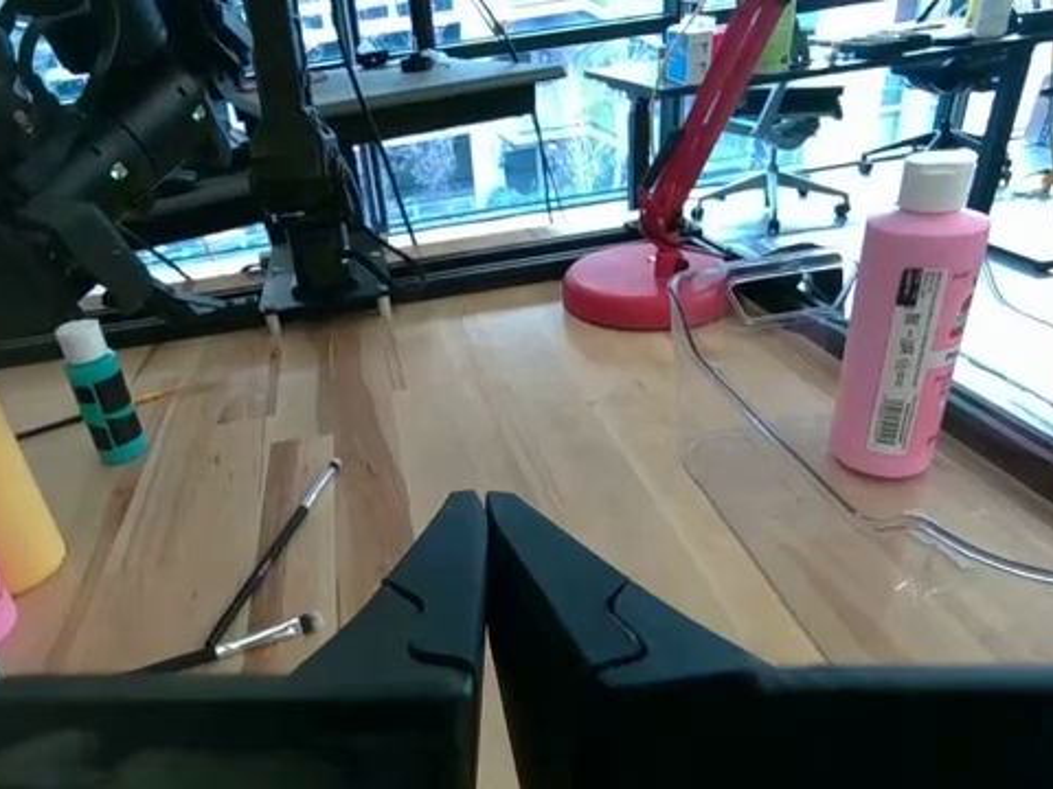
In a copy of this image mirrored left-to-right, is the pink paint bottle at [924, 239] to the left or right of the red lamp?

left

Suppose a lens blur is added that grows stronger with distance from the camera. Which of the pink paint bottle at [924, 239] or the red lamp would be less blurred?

the pink paint bottle

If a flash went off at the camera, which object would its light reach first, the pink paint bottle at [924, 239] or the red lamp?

the pink paint bottle

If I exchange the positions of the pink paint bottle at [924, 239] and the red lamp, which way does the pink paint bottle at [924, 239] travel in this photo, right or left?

left

